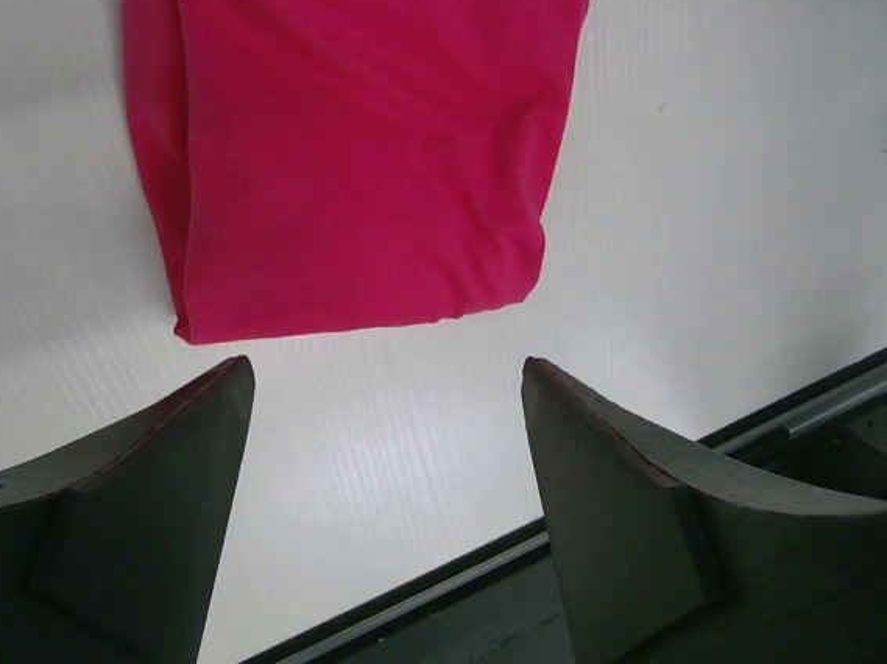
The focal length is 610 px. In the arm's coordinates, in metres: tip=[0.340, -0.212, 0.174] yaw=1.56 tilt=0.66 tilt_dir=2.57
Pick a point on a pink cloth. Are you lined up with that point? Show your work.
Pink cloth: pixel (348, 83)
Where the gripper would land if lowered straight down: (283, 256)
Offset right in the picture: about 0.028 m
Offset up in the picture: about 0.065 m
Picture right, in the arm's axes = (cos(yaw), sin(yaw)) = (cos(1.56), sin(1.56)) = (0.011, 1.000)
Picture up, in the arm's axes = (-sin(yaw), cos(yaw)) = (-1.000, 0.011)
Move = offset right * picture right + offset up * picture up = 0.028 * (0.011, 1.000) + 0.065 * (-1.000, 0.011) = (-0.065, 0.029) m
Goal = tip + move = (0.340, -0.212) + (-0.065, 0.029) = (0.275, -0.183) m
Length of the move = sqrt((-0.065)^2 + 0.029^2) = 0.071 m
Lined up (within 0.02 m)? 0.071 >= 0.02, so no
